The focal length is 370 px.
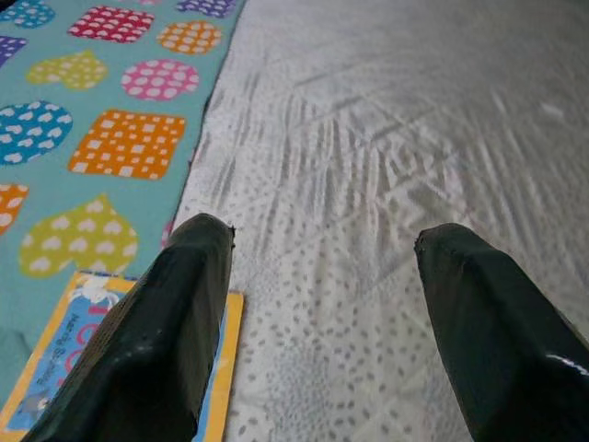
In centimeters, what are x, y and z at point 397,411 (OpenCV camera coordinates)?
(10.0, 18.7, 36.4)

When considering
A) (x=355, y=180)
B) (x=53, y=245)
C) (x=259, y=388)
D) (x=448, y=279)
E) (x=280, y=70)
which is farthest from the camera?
(x=280, y=70)

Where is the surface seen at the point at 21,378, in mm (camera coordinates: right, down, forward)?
(-242, 142, 336)

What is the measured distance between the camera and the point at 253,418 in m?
0.348

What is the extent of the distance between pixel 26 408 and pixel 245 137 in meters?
0.422

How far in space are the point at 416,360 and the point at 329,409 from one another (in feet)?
0.356

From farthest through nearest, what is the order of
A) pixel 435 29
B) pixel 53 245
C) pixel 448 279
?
pixel 435 29 → pixel 53 245 → pixel 448 279

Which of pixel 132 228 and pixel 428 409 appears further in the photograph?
pixel 132 228

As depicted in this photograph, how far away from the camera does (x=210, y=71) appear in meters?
0.694

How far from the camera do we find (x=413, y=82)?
75.1 centimetres

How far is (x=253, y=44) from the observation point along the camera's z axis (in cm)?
77.7

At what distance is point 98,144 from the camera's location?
54.4 cm

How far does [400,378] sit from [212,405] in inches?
7.44

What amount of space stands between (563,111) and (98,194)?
0.851 metres

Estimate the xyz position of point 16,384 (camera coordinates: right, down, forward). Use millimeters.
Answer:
(-244, 146, 333)

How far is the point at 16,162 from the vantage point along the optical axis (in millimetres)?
507

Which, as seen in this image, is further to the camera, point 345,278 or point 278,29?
point 278,29

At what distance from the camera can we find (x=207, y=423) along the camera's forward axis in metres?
0.336

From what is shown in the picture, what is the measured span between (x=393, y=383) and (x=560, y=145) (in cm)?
56.5

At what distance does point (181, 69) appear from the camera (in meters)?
0.687

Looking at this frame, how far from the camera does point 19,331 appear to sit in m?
0.366

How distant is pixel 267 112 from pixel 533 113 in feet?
1.701
